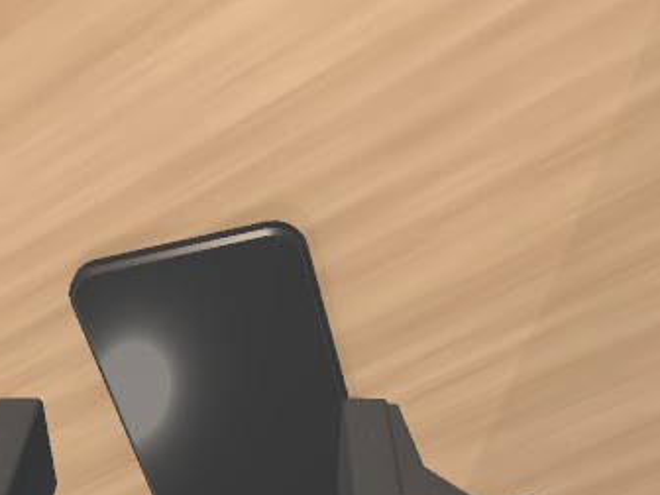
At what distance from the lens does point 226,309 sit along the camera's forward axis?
0.25 metres

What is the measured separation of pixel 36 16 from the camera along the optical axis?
218mm

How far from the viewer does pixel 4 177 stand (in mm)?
239

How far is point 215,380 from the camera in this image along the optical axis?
0.875ft

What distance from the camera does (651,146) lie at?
24.5 centimetres

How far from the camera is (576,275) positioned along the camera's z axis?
26.4cm

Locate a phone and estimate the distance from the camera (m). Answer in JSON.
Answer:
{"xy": [228, 407], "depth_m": 0.272}
